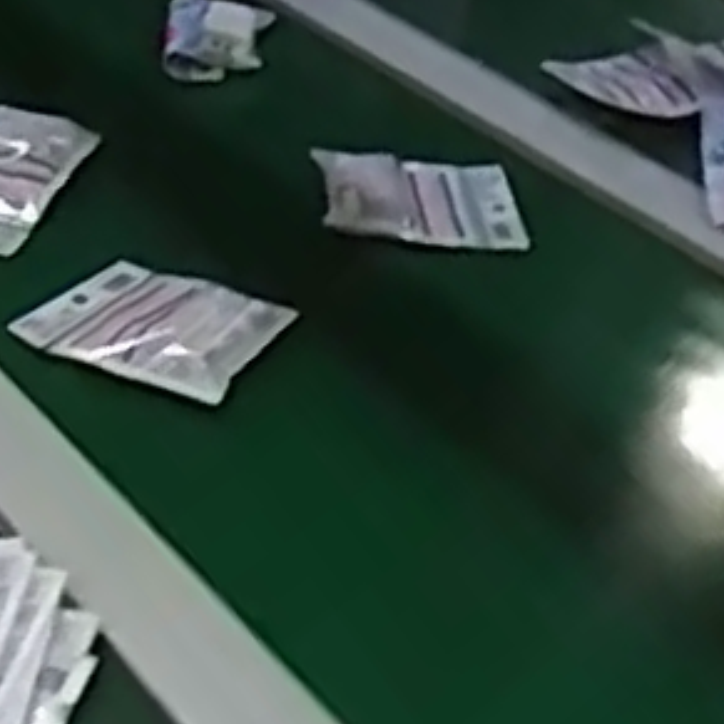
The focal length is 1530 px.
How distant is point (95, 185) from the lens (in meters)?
1.01

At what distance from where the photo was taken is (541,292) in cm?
92.9

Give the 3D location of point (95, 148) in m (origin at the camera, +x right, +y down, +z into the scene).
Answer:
(-0.178, -0.144, 1.025)

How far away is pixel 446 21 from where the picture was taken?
4.228 ft

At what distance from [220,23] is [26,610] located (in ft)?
1.91

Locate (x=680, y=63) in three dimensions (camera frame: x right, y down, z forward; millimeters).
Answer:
(229, -214, 1080)

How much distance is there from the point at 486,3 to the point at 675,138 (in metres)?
0.29

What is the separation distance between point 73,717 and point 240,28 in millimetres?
641

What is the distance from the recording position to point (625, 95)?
1.04 m

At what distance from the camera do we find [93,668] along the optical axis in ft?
2.19

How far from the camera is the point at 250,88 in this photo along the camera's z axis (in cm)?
112.5

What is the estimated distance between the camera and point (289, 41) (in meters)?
1.17

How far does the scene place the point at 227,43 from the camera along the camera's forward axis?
1.12m

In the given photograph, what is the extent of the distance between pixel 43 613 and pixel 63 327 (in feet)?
0.79

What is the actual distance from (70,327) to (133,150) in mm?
207

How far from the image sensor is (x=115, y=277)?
91.0cm

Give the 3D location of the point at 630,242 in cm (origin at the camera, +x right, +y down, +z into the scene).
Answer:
(16.0, -7.1, 90.8)
